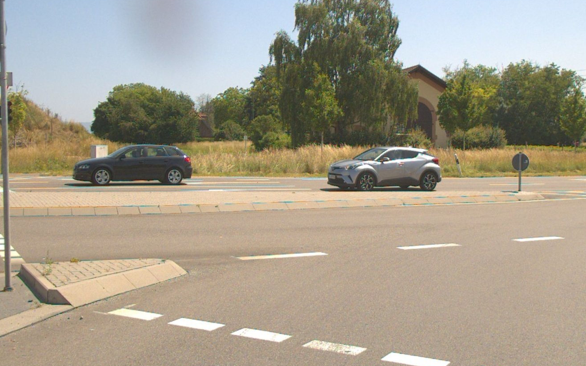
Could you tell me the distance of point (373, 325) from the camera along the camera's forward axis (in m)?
6.70

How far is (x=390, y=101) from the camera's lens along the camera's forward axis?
63.9 metres

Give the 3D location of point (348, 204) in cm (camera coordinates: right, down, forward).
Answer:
(154, 55, 1986)

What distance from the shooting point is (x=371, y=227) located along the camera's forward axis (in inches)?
594

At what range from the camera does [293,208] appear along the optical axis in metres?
18.8

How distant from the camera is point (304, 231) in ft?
47.3

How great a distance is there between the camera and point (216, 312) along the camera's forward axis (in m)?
6.93

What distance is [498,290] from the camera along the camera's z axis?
8.51m

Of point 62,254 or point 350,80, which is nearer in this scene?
point 62,254

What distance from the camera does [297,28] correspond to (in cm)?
6401

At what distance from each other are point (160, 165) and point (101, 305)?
62.9 feet

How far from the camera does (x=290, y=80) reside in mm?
66857

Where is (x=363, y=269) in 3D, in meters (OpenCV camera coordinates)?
(0.94, 1.12, 9.74)

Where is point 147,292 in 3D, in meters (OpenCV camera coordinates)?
(-1.58, 1.13, 7.84)

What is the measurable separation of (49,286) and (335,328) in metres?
2.92

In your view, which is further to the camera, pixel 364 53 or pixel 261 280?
pixel 364 53

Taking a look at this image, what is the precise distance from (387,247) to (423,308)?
479 cm

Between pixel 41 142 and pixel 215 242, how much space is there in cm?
4488

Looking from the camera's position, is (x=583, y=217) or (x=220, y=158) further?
(x=220, y=158)

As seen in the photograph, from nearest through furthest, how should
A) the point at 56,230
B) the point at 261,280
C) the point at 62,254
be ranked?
the point at 261,280
the point at 62,254
the point at 56,230

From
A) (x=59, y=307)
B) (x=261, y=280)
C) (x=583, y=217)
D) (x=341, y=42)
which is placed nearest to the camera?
(x=59, y=307)

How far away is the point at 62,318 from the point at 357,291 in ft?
10.7

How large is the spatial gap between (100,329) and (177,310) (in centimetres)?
95
